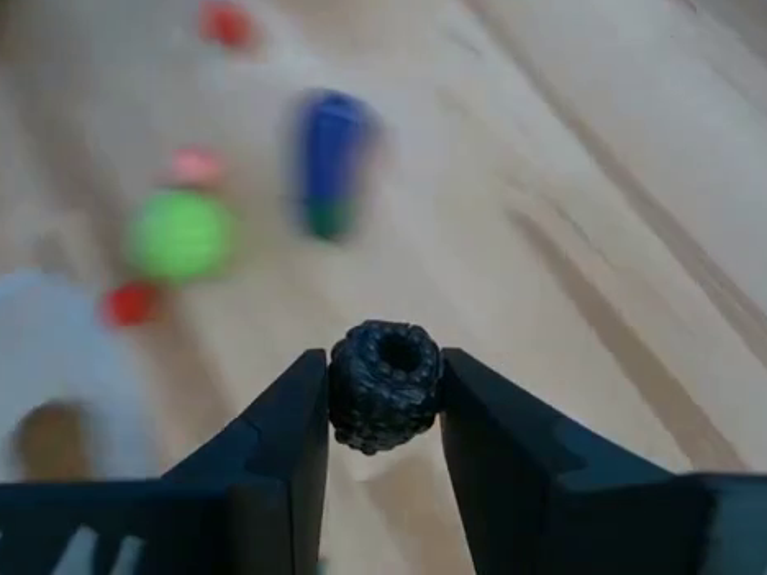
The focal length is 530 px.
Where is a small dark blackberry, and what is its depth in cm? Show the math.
Pixel: (385, 359)
Endpoints: (385, 321), (385, 449)
Size in pixels = 449 - 321 = 128 px
True size ≈ 2.5 cm
Depth = focal length × true size / size in pixels = 530 × 2.5 / 128 = 10.4 cm
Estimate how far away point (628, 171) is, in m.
0.23
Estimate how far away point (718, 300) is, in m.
0.22
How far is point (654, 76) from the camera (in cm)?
23.2
